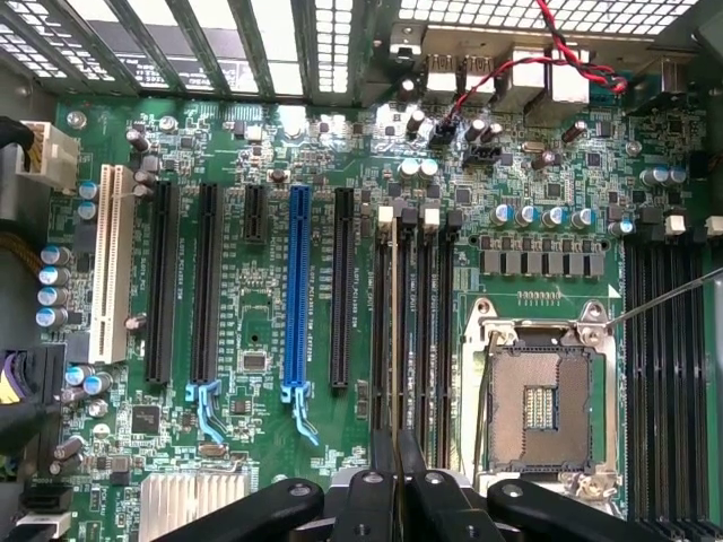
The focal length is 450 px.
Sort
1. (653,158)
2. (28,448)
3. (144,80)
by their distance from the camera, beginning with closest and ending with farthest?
1. (28,448)
2. (144,80)
3. (653,158)

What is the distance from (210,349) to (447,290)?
0.114 metres

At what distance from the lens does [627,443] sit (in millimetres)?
215

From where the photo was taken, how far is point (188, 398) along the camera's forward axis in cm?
19.0

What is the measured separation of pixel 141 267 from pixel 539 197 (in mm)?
195

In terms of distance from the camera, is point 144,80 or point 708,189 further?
point 708,189

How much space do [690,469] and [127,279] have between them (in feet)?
0.925

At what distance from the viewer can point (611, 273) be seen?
22.1 cm

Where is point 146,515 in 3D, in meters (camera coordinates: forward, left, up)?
(0.192, 0.093, -0.104)

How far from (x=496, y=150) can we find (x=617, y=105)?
7.5 cm

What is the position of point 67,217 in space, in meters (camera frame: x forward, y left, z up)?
(0.205, 0.137, 0.027)

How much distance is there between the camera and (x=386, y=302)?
0.211 meters

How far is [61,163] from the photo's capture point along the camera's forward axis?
0.192m

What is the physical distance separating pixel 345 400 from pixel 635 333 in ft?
0.475

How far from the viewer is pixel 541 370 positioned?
214 millimetres

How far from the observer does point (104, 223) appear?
0.192m

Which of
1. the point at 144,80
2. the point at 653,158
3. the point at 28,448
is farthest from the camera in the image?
the point at 653,158

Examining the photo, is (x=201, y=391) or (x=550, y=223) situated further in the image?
(x=550, y=223)

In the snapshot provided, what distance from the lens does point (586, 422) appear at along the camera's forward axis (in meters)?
0.213

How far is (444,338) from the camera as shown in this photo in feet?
0.695

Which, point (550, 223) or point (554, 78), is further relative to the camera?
point (550, 223)

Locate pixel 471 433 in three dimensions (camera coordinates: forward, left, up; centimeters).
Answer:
(21.0, -5.3, -7.4)

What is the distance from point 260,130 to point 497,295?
0.140 m
